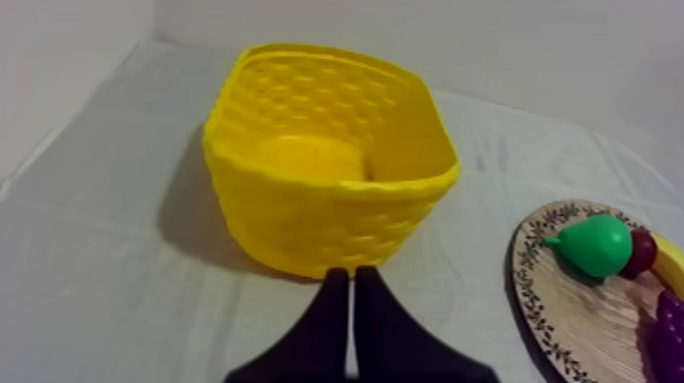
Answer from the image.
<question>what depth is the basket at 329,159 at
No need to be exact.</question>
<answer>Around 48 cm</answer>
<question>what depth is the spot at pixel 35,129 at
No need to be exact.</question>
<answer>Around 40 cm</answer>
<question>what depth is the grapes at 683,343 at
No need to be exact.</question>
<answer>Around 29 cm</answer>
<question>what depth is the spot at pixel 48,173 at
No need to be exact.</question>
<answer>Around 38 cm</answer>
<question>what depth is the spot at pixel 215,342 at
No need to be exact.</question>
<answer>Around 29 cm</answer>
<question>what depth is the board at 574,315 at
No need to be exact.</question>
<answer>Around 36 cm</answer>
